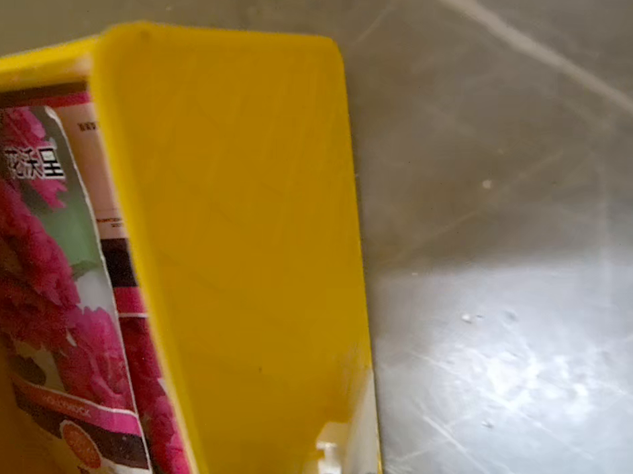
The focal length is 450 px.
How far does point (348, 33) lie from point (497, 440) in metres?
0.111

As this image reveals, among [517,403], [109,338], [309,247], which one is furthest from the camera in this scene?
[109,338]

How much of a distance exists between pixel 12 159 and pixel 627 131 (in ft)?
0.535

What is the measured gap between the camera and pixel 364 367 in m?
0.129

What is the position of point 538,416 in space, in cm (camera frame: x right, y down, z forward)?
(6.1, 4.6, 12.0)

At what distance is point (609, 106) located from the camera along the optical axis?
90mm

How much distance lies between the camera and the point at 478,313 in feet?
0.386

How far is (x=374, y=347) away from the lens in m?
0.136

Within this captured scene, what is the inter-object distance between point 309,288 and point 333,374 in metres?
0.024

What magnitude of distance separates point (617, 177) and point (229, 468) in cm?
9.4

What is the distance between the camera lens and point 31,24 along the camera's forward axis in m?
0.154

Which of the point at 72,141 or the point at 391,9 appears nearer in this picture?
the point at 391,9

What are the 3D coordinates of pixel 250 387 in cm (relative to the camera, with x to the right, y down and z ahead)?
(-1.2, 2.6, 8.3)

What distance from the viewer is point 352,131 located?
116 mm

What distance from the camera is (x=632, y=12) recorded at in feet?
0.273

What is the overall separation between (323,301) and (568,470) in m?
0.084

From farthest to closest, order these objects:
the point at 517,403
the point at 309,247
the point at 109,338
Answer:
the point at 109,338, the point at 517,403, the point at 309,247

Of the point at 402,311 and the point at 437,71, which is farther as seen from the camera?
the point at 402,311

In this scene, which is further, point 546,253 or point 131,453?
point 131,453

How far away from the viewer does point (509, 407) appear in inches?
4.84

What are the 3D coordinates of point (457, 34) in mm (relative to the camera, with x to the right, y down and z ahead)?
(31, -41, 98)

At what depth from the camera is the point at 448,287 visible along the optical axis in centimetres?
11.9

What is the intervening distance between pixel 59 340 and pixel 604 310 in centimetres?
17.2
